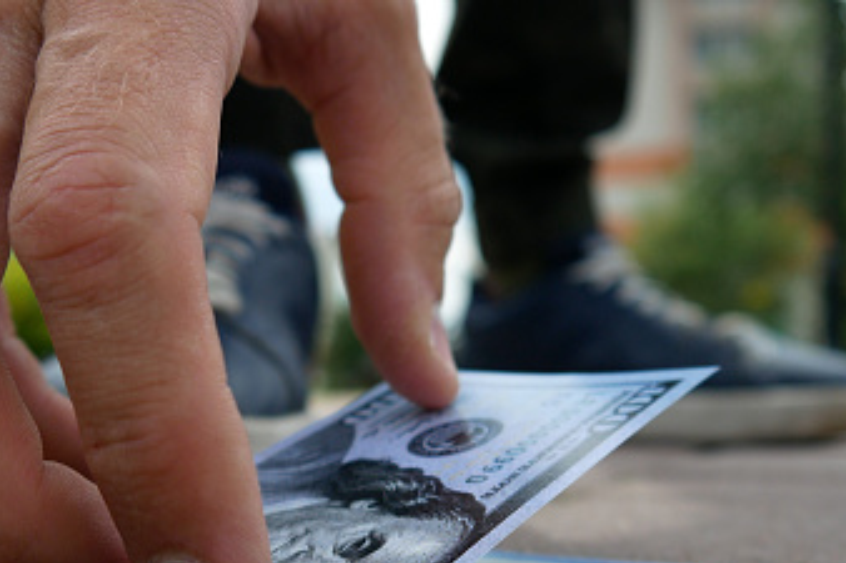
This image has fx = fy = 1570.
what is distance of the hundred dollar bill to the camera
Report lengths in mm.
245
